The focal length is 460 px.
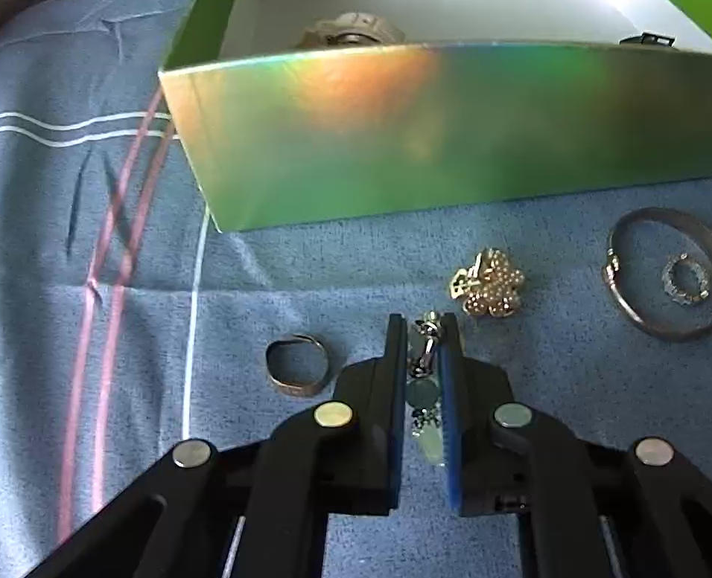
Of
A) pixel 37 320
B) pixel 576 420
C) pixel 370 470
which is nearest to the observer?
pixel 370 470

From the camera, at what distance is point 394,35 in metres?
0.17

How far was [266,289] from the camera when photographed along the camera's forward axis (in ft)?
0.52

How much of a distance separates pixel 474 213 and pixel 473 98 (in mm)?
55

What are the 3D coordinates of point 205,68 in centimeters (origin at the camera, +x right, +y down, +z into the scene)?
(-4.1, -5.6, 10.6)

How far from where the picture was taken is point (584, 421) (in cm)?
12.7

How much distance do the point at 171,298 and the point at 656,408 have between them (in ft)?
0.56

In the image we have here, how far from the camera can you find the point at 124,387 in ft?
0.45

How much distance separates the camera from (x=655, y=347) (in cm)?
13.6

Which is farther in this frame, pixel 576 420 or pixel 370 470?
pixel 576 420

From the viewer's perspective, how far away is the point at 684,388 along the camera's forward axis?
127 millimetres

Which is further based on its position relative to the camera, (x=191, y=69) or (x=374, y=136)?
(x=374, y=136)

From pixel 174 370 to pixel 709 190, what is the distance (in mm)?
242

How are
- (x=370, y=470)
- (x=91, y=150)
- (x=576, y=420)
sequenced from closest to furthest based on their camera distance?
1. (x=370, y=470)
2. (x=576, y=420)
3. (x=91, y=150)

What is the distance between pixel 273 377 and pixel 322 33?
0.14 metres

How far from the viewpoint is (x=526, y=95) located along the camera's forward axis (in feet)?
0.40

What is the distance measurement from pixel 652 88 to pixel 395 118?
9.1cm

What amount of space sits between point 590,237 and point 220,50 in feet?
0.56

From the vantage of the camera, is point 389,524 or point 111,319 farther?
point 111,319

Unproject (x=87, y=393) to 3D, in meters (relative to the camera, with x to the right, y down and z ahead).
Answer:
(-0.093, 0.040, 0.137)

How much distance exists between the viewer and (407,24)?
0.24m

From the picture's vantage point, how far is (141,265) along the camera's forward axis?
16.3cm

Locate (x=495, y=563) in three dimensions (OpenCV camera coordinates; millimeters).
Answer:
(35, 80, 108)
